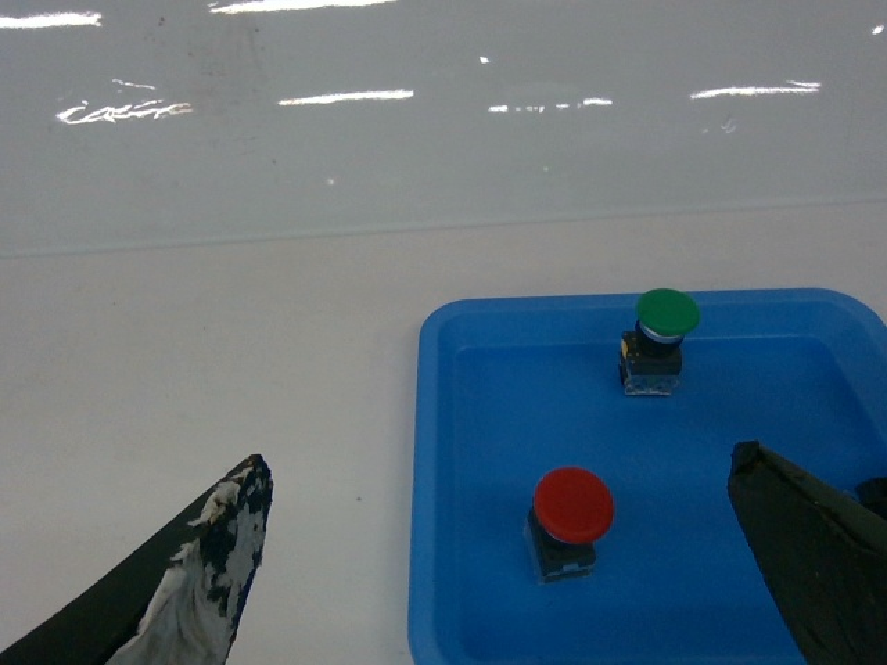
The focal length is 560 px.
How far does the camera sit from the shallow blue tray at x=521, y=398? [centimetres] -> Maybe 39.3 cm.
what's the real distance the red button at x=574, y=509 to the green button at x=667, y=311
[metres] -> The distance is about 0.145 m.
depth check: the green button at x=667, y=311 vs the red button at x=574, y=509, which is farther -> The green button is deeper.
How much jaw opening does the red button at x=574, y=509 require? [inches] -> Around 1.5 in, I'd say.
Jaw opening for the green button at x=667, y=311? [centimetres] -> Probably around 3.8 cm.
